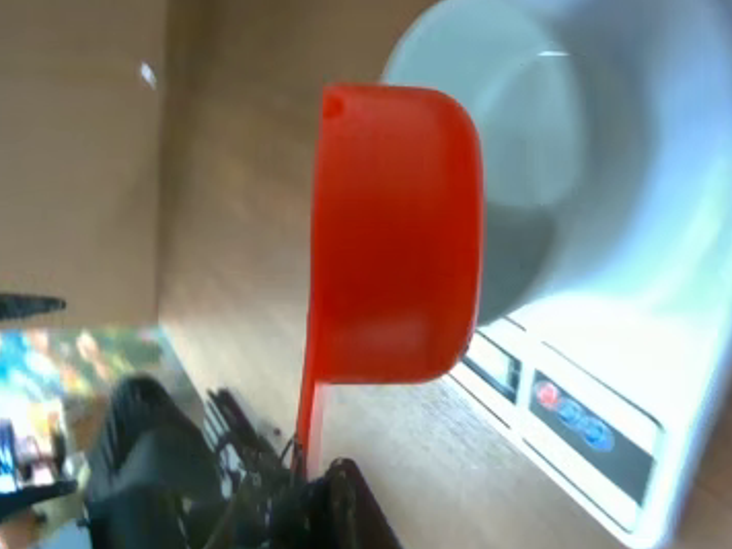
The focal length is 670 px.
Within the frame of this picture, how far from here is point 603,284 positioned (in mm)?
248

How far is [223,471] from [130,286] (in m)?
0.476

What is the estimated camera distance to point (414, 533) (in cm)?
44.0

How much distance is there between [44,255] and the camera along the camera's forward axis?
38.53 inches

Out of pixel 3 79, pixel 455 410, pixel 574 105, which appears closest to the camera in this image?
pixel 574 105

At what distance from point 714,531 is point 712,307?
0.091 m

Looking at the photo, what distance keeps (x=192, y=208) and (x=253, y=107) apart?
10.11 inches

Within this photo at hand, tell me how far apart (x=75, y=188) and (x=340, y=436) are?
25.81 inches

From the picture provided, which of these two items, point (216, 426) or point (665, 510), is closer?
point (665, 510)

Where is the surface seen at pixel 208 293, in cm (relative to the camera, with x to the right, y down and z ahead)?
(-19.5, 2.3, 81.4)

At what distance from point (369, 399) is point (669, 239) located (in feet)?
0.960

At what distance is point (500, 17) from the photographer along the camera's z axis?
236mm

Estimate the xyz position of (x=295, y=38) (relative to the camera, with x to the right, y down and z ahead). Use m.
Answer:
(-0.061, -0.202, 0.559)

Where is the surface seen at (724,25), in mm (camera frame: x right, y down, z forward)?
(108, -76, 206)

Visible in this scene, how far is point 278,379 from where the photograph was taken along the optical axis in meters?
0.629

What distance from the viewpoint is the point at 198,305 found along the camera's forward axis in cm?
85.5

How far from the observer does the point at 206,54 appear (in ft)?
2.556

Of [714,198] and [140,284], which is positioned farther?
[140,284]

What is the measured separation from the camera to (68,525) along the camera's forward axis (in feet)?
1.735

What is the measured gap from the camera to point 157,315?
1.070 m

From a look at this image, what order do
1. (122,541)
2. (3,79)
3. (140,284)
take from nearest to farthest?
1. (122,541)
2. (3,79)
3. (140,284)

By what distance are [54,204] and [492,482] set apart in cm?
82.2

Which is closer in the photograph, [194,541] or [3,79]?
[194,541]
